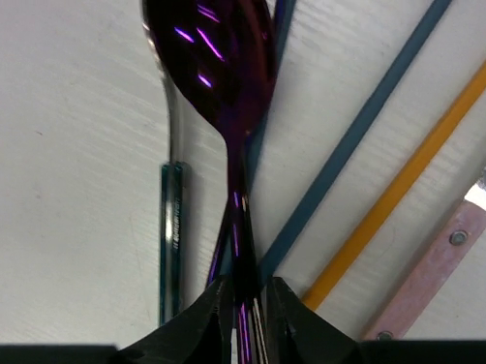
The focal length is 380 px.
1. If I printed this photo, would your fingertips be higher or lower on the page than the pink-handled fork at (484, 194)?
lower
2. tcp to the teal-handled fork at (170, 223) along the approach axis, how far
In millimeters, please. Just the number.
17
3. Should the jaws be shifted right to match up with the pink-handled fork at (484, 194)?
yes
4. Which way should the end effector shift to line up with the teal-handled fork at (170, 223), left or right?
left
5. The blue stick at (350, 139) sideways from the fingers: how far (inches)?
1.4 right
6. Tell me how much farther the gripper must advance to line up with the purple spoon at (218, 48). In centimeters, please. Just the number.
4.3
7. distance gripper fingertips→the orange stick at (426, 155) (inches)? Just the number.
3.1
